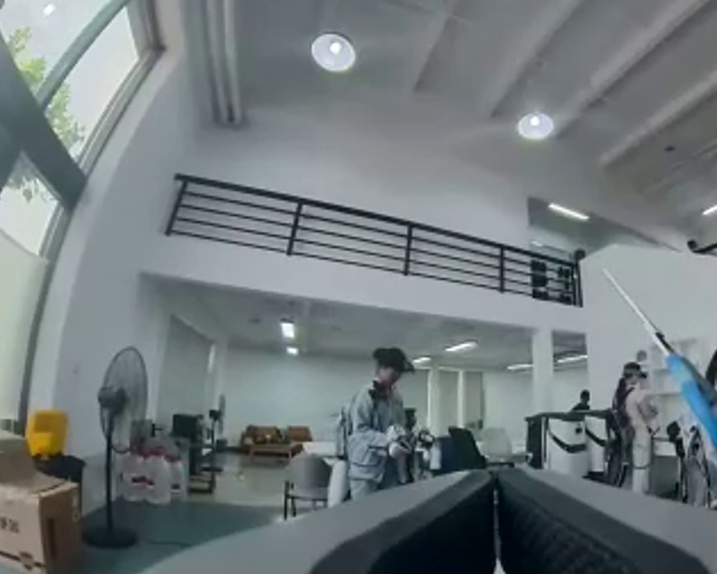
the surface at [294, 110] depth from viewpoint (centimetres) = 507.9
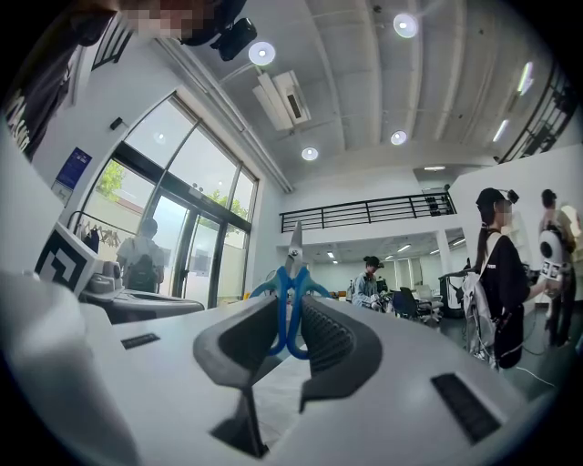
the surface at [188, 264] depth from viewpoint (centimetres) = 211.8
